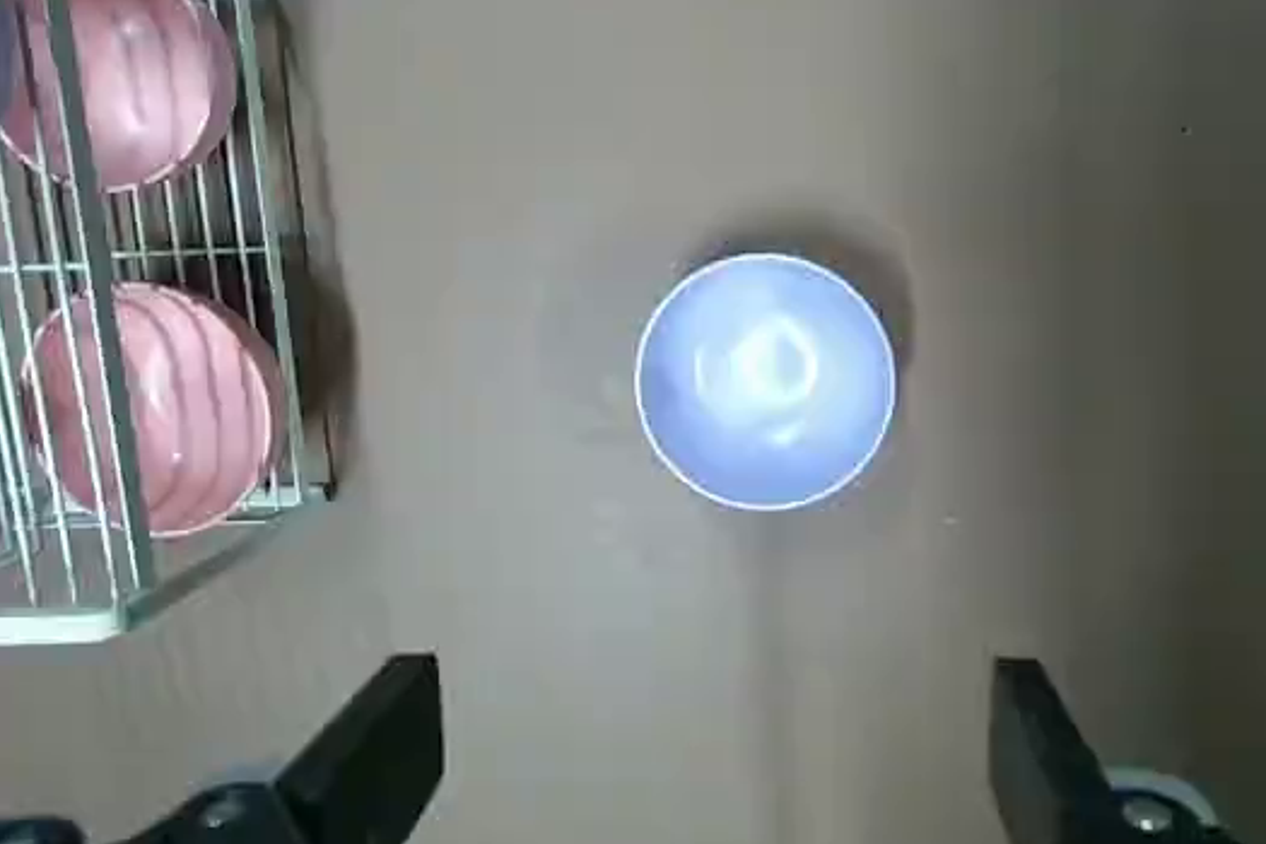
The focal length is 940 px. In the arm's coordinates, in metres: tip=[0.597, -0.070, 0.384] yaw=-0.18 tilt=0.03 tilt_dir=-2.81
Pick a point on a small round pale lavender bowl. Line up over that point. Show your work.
Small round pale lavender bowl: at (768, 382)
Spot straight below the gripper: (782, 370)
Offset right in the image: about -0.008 m
Offset up in the image: about -0.007 m
Image right, in the arm's axes = (cos(yaw), sin(yaw)) = (cos(-0.18), sin(-0.18)) = (0.984, -0.179)
Image up, in the arm's axes = (-sin(yaw), cos(yaw)) = (0.179, 0.984)
Move = offset right * image right + offset up * image up = -0.008 * (0.984, -0.179) + (-0.007) * (0.179, 0.984) = (-0.009, -0.005) m
New position = tip + move = (0.597, -0.070) + (-0.009, -0.005) = (0.588, -0.075) m
Length of the move = sqrt((-0.009)^2 + (-0.005)^2) = 0.010 m
Lined up before the move (within 0.02 m)? 0.010 < 0.02, so yes
